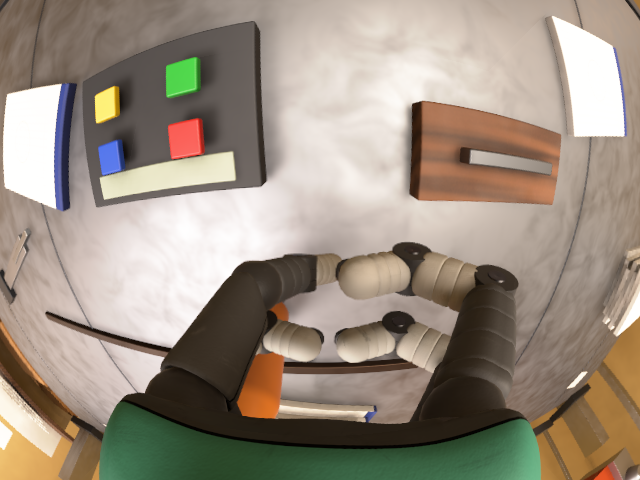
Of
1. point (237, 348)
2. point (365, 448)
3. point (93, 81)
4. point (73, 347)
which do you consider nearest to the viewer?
point (365, 448)

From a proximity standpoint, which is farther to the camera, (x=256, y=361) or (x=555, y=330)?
(x=555, y=330)

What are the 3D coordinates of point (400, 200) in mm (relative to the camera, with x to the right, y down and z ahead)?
(70, -35, 209)

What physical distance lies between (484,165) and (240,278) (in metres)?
0.189

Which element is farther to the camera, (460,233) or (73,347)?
(73,347)

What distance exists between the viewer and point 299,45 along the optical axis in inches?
6.09

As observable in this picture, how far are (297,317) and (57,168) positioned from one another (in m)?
0.334

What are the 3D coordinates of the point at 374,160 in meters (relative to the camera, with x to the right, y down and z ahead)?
(0.045, -0.065, 0.195)

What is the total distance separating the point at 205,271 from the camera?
0.762 ft

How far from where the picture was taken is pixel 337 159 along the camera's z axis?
7.64 inches

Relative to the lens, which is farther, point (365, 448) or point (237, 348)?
point (237, 348)

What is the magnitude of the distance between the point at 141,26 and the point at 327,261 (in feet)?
0.896

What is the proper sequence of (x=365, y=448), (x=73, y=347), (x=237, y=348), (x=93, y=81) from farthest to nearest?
(x=73, y=347) → (x=93, y=81) → (x=237, y=348) → (x=365, y=448)

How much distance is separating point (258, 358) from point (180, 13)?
0.988 feet

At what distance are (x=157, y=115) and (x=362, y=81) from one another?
164mm

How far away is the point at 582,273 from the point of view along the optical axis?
26.2 cm

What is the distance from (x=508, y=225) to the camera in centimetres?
22.1

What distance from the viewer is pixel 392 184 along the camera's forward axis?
8.00 inches

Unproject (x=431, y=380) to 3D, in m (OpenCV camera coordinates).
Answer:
(0.043, 0.055, 0.080)

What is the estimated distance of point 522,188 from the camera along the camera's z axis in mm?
182

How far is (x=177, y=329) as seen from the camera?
0.266 metres

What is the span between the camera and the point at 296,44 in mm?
154

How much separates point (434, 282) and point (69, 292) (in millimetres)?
472
